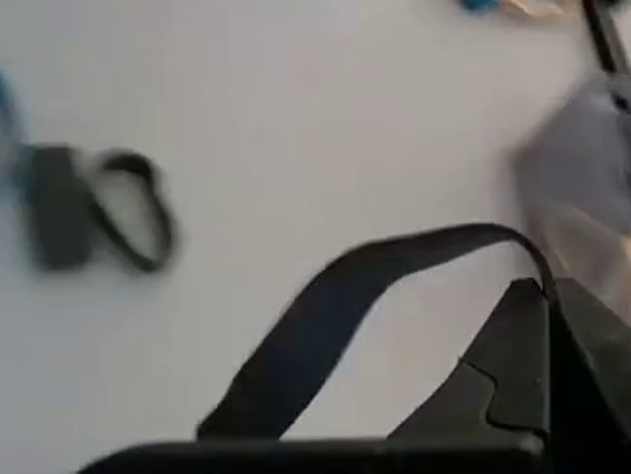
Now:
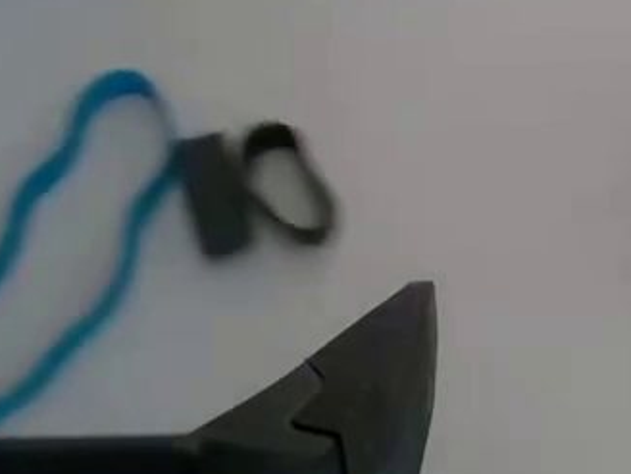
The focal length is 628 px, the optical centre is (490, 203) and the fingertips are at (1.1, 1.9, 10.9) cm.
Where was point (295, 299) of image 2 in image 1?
[127, 321]
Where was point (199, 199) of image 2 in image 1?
[42, 210]
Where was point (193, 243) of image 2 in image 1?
[24, 251]
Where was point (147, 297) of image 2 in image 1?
out of view
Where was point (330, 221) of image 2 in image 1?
[169, 254]
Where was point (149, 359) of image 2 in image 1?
out of view
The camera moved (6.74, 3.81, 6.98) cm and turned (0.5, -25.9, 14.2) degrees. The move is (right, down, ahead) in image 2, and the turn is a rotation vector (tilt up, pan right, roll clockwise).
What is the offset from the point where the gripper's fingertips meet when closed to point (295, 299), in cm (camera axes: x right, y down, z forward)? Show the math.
In image 1: (127, 321)
Lens distortion: small
Corrected for the turn = (127, 321) rotated by (-0.5, 25.9, -14.2) degrees = (476, 354)
Parallax in x = 476 - 295 = 181 px
Pixels from centre = 476 - 490 = -14 px
Depth = (focal length * move right - pixels from centre * move ahead) / parallax = (628 * 6.74 - (-14) * 6.98) / 181 = (4232.72 - (-97.72)) / 181 = 4330.44 / 181 = 23.9 cm
Right of the camera = (x - centre x) * depth / focal length = (295 - 490) * 23.9 / 628 = -7.4 cm
Down from the camera = (y - centre y) * depth / focal length = (299 - 203) * 23.9 / 628 = 3.7 cm
From the fingertips = (right, down, depth) - fingertips = (-7.4, 3.7, 23.9) - (1.1, 1.9, 10.9) = (-8.5, 1.8, 13.0) cm
Is that point where the fingertips would close? no
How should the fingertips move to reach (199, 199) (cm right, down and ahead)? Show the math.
In image 1: (42, 210)
Lens distortion: small
Corrected for the turn = (42, 210) rotated by (-0.5, 25.9, -14.2) degrees = (394, 273)
Parallax in x = 394 - 199 = 195 px
Pixels from centre = 394 - 490 = -96 px
Depth = (focal length * move right - pixels from centre * move ahead) / parallax = (628 * 6.74 - (-96) * 6.98) / 195 = (4232.72 - (-670.08)) / 195 = 4902.8 / 195 = 25.1 cm
Right of the camera = (x - centre x) * depth / focal length = (199 - 490) * 25.1 / 628 = -11.6 cm
Down from the camera = (y - centre y) * depth / focal length = (199 - 203) * 25.1 / 628 = -0.2 cm
From the fingertips = (right, down, depth) - fingertips = (-11.6, -0.2, 25.1) - (1.1, 1.9, 10.9) = (-12.7, -2.1, 14.2) cm
Is that point where the fingertips would close? no
